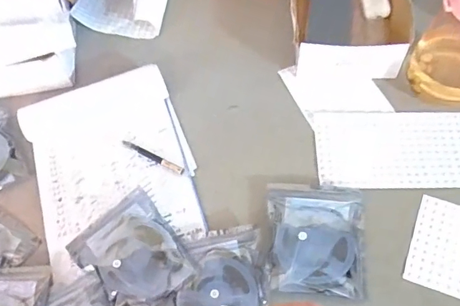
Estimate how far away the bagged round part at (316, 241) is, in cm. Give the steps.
Opposite edges: (316, 188), (316, 294)
Actual span ≈ 13.7 cm
Span in pixels = 294 − 188 = 106 px
Focal length ≈ 430 px
Depth = focal length × actual span ÷ span in pixels = 430 × 13.7 ÷ 106 = 55.6 cm
